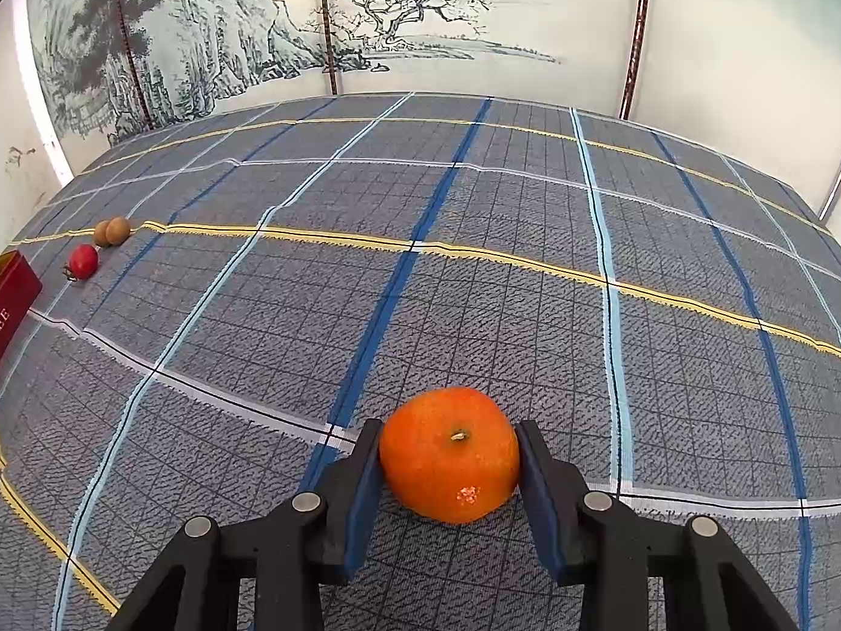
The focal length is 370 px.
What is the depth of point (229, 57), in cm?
46.7
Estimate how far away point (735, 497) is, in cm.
10.5
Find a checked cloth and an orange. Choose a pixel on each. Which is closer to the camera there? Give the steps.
Checked cloth: pixel (512, 264), depth ≈ 18.7 cm
Orange: pixel (449, 454), depth ≈ 9.3 cm
Depths: 9.3 < 18.7
Answer: orange
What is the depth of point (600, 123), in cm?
36.2
